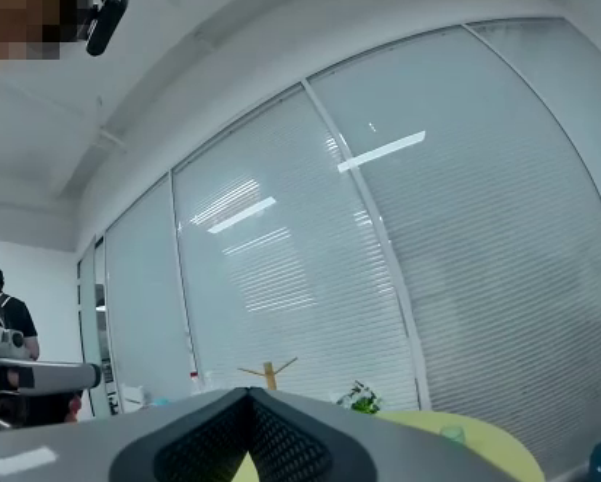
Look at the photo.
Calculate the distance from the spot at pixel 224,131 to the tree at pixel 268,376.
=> approximately 55.9 in
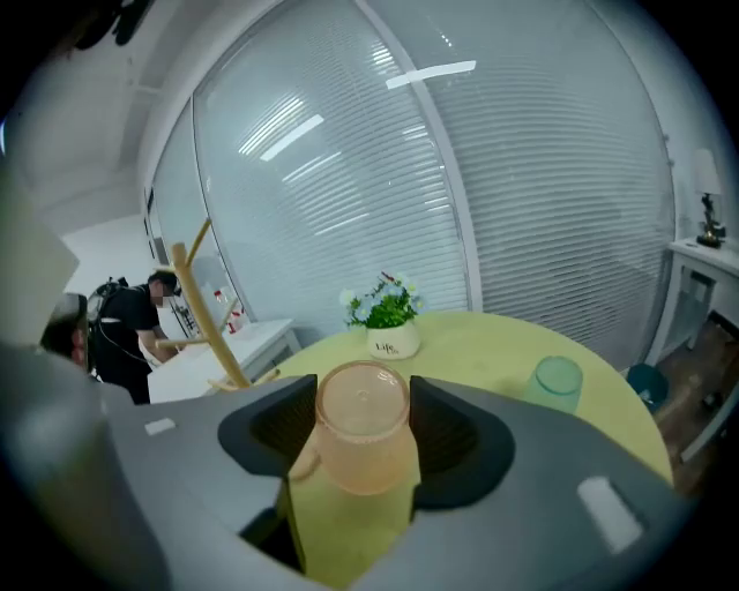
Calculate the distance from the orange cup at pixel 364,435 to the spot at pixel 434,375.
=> approximately 10.3 in
